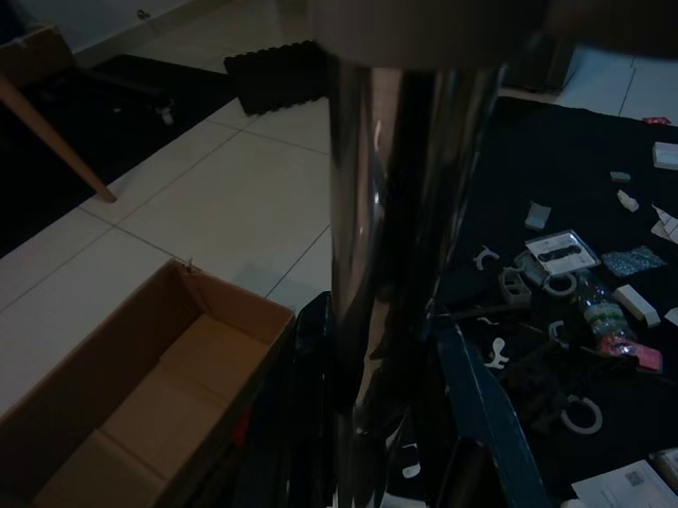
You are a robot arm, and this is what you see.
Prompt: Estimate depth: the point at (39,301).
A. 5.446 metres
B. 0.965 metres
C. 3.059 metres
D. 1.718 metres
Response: B

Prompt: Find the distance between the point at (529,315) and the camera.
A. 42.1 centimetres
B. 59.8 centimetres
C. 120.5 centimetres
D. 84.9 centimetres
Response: D

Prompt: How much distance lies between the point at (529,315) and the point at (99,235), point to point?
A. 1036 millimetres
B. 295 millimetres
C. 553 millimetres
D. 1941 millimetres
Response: A

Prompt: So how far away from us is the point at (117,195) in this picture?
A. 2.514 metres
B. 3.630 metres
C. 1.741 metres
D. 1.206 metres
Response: D

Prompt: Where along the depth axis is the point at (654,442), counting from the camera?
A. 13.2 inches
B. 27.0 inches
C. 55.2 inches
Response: B

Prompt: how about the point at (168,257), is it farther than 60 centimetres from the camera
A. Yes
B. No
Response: A

